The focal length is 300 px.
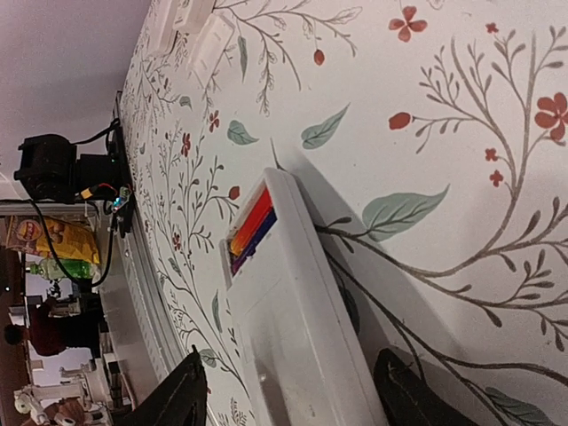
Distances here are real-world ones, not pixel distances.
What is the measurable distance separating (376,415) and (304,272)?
5.1 centimetres

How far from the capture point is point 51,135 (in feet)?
1.051

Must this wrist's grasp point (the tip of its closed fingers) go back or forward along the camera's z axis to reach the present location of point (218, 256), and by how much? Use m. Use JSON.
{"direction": "forward", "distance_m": 0.085}

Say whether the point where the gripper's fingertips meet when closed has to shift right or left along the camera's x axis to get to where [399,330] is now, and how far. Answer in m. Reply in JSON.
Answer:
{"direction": "right", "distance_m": 0.037}

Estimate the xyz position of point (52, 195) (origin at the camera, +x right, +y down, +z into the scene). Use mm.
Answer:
(-312, -21, 323)

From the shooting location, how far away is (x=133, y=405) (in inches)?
18.08

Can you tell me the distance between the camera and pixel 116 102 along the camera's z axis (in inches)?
19.80

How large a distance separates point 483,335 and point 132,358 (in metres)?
0.515

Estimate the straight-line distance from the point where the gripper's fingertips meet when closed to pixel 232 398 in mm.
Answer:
114

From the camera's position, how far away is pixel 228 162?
16.9 cm

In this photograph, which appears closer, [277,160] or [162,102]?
[277,160]

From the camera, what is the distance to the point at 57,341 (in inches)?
83.43

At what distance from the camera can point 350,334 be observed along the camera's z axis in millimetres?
85

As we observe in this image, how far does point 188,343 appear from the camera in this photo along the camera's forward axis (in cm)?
22.4

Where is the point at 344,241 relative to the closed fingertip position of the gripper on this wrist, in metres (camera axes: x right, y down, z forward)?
(0.020, -0.041, 0.015)

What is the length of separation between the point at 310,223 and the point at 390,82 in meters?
0.057

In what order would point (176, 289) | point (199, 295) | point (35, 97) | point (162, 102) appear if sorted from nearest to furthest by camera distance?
point (199, 295), point (176, 289), point (162, 102), point (35, 97)

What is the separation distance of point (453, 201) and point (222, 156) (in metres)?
0.133

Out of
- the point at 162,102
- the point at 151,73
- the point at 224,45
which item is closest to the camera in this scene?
the point at 224,45

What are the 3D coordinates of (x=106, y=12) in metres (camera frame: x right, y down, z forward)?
(-0.299, -0.331, 0.369)

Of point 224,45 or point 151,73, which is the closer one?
point 224,45

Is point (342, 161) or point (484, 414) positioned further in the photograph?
point (342, 161)

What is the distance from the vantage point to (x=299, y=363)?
88 mm

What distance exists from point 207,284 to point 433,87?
172mm

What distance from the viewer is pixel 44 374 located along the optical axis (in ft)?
6.892

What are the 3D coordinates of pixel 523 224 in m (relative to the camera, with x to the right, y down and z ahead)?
(0.062, 0.003, 0.062)

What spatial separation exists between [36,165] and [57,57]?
9.76 inches
